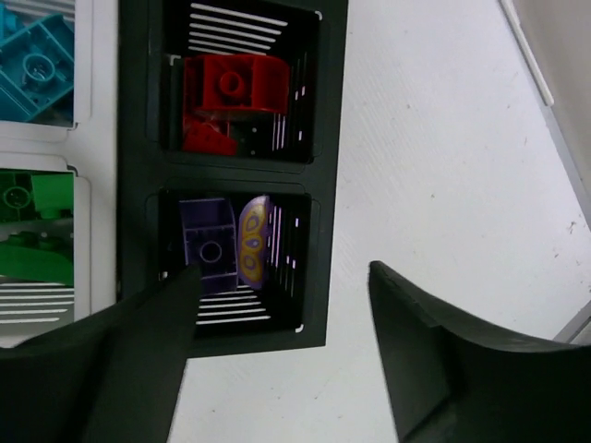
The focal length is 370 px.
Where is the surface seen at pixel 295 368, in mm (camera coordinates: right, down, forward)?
(-1, 138, 348)

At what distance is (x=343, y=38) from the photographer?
0.188 metres

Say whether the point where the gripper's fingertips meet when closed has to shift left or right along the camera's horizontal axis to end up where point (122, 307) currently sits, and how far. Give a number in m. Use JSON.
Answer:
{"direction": "left", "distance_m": 0.042}

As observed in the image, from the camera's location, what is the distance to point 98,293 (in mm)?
166

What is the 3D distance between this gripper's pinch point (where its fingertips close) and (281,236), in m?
0.079

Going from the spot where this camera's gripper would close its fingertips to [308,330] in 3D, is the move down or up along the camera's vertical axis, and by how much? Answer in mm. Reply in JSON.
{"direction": "down", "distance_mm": 40}

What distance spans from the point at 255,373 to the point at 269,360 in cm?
1.7

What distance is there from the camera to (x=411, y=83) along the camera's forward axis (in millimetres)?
349

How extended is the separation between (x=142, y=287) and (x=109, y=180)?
0.052 m

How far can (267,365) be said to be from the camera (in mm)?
338

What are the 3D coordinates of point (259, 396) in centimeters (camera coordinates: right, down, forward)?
(-3.5, 16.1, 34.0)

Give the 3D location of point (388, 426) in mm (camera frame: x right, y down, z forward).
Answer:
(98, 220, 392)

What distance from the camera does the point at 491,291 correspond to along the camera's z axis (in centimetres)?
41.5

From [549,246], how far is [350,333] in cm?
27.5

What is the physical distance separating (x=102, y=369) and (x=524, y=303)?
48.0 centimetres

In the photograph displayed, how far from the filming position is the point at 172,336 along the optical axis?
0.115m

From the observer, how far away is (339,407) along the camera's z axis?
369 mm

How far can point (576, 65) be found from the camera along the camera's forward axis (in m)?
0.389

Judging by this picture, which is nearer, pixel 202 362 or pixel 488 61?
pixel 202 362

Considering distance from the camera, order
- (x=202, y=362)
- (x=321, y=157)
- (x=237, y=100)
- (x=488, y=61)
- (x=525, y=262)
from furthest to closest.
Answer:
(x=525, y=262)
(x=488, y=61)
(x=202, y=362)
(x=237, y=100)
(x=321, y=157)

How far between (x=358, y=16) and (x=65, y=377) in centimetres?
35.0

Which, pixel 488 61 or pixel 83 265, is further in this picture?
pixel 488 61

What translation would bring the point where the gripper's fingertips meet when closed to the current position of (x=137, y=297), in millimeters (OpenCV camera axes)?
(-42, 2, -43)

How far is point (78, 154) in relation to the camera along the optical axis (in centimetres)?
15.7

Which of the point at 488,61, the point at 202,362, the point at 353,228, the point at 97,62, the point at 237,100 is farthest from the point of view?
the point at 488,61

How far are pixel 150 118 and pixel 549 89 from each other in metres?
0.444
